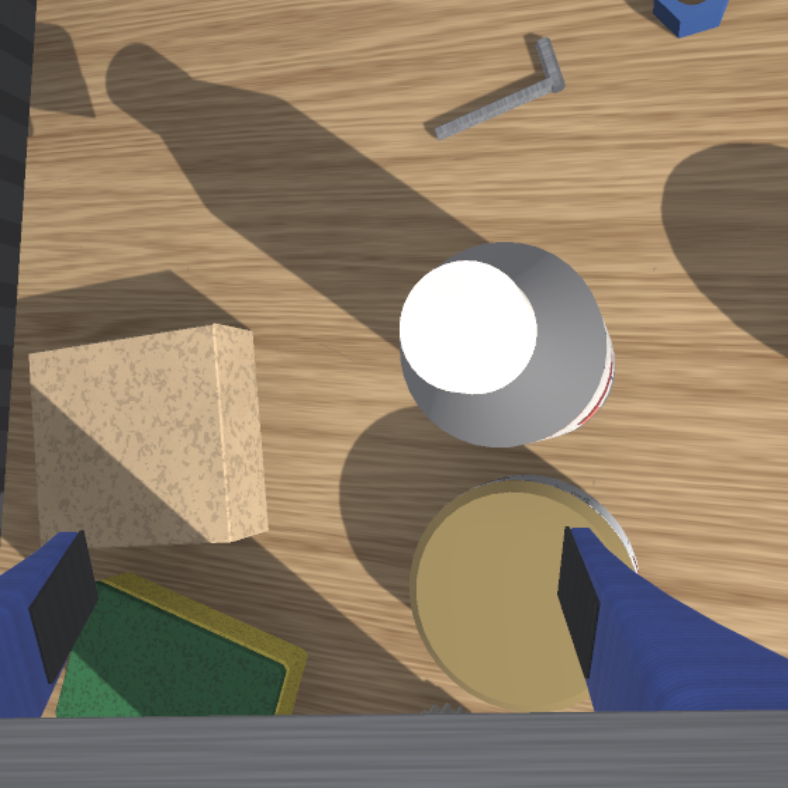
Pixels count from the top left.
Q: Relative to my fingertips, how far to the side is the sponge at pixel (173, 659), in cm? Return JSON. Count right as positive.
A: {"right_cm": -8.4}
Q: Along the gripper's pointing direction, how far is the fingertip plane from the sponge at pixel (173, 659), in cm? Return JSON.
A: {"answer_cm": 14.6}
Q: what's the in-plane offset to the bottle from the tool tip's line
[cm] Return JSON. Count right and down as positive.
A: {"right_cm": 3.4, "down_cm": -1.9}
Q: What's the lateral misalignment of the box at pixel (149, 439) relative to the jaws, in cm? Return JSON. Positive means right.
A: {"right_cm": -9.4}
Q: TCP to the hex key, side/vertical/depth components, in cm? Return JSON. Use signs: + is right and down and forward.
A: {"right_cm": 6.3, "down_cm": -6.3, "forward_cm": 22.5}
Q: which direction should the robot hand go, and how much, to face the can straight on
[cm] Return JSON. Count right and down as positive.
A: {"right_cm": 5.4, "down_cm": 10.0}
